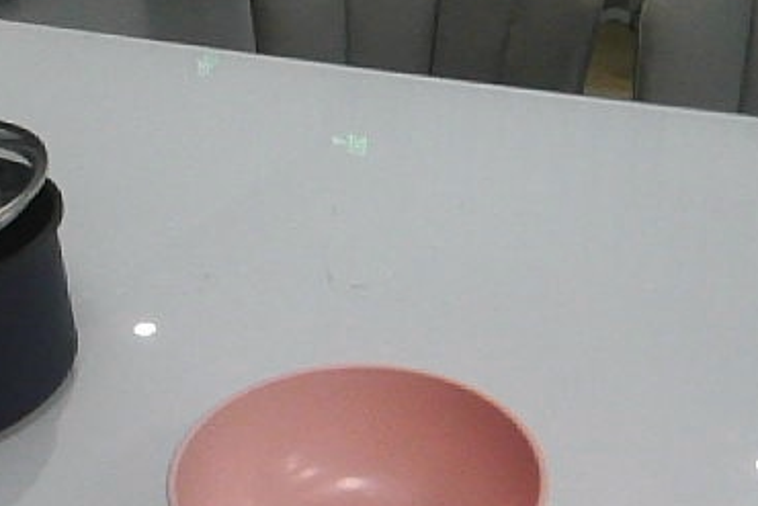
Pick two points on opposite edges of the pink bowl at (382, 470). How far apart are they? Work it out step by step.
True size ≈ 13.3 cm
Edges: (169, 494), (543, 494)
Apparent size = 543 - 169 = 374 px
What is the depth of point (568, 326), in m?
0.56
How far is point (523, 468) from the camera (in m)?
0.38
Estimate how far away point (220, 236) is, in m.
0.66
